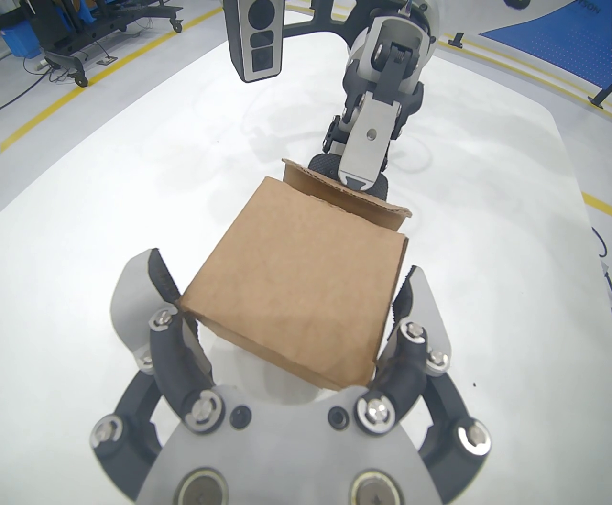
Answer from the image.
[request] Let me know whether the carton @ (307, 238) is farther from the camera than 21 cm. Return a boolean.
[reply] false
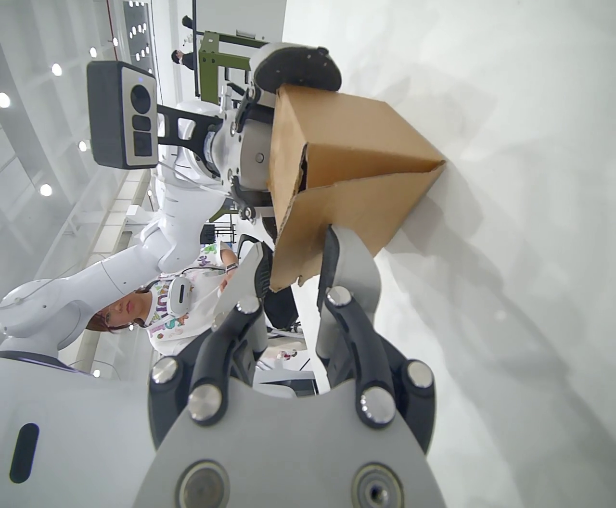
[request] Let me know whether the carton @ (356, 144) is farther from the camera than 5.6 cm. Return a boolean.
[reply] true
